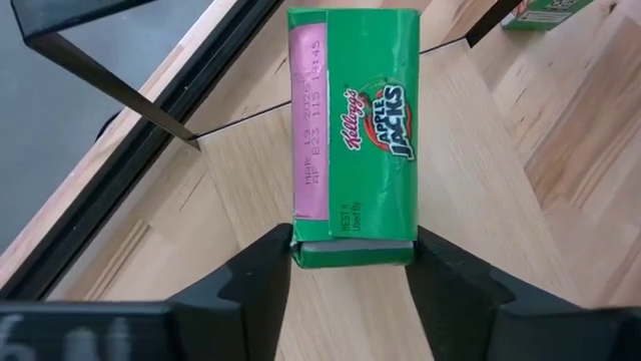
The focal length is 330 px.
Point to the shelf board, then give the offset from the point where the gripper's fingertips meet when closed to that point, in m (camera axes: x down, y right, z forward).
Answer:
(481,150), offset (-0.041, 0.099, 0.113)

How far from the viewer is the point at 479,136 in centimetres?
22.4

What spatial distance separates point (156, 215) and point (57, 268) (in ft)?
0.254

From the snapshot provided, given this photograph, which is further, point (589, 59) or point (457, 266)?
point (589, 59)

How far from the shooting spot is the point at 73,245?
0.235 meters

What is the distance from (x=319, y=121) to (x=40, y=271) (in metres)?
0.264

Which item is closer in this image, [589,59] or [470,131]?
[470,131]

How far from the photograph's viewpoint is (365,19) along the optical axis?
84mm

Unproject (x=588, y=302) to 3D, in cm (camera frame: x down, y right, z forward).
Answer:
(9.8, 21.9, 26.5)

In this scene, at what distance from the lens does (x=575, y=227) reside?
0.880ft

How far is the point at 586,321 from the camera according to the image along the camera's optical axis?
0.041 metres

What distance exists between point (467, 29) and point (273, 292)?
0.932 ft

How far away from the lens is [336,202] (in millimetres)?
84

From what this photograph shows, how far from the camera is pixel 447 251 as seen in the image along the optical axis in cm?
8.3

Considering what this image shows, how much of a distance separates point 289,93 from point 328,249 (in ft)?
0.650

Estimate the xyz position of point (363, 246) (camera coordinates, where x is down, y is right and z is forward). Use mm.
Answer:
(17, 11, 88)

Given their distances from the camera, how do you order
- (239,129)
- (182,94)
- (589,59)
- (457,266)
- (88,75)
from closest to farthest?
(457,266) < (88,75) < (239,129) < (182,94) < (589,59)

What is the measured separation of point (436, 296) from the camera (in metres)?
0.082

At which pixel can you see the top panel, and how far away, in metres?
[350,226], 0.085 metres
